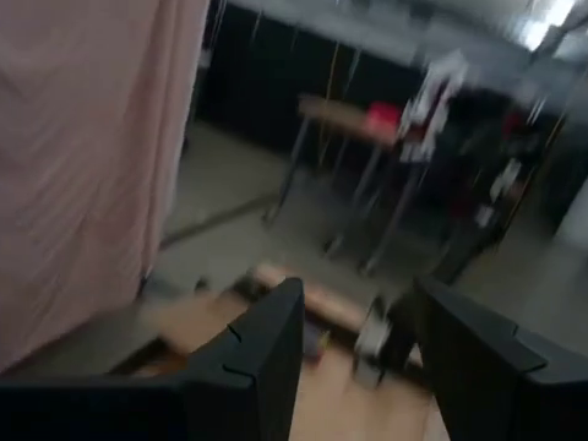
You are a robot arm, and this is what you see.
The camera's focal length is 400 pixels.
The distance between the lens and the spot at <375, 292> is 2.65 m.
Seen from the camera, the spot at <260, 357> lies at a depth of 0.06 m.
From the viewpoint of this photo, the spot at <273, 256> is 2.68 m away.
